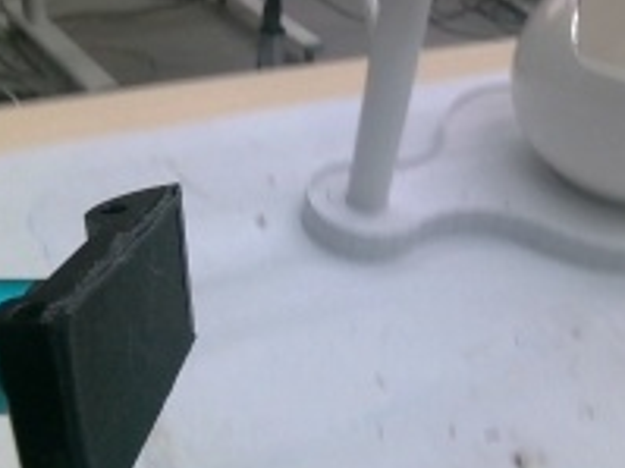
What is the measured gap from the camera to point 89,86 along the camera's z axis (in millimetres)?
1507

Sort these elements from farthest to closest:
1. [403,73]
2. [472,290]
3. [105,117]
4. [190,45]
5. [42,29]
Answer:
[190,45]
[42,29]
[105,117]
[472,290]
[403,73]

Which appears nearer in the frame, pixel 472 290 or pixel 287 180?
pixel 472 290

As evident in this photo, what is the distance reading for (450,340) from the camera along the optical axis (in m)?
0.279

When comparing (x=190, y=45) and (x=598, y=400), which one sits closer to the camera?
(x=598, y=400)

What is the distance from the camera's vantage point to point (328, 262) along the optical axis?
1.010ft

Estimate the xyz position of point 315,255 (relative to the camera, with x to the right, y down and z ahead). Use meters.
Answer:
(0.002, 0.010, 0.311)

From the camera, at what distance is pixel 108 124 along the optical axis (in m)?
0.374

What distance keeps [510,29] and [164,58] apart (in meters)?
1.174

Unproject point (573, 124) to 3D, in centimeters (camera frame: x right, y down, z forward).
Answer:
(12.2, -5.1, 30.9)

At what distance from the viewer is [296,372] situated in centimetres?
25.9

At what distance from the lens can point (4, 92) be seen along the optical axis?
1.543m

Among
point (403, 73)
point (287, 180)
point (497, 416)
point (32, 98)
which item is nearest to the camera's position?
point (497, 416)

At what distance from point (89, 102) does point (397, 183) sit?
180 millimetres

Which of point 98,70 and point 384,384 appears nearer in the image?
point 384,384

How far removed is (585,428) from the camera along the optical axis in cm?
25.1

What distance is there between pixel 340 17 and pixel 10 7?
909 mm

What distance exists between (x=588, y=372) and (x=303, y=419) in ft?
0.397

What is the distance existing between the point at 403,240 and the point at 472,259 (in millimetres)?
36

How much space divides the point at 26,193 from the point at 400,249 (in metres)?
0.173

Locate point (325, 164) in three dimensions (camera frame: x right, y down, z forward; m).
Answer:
(0.008, -0.037, 0.366)

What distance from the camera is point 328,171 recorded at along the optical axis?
0.338m

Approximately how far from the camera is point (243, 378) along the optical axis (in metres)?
0.255
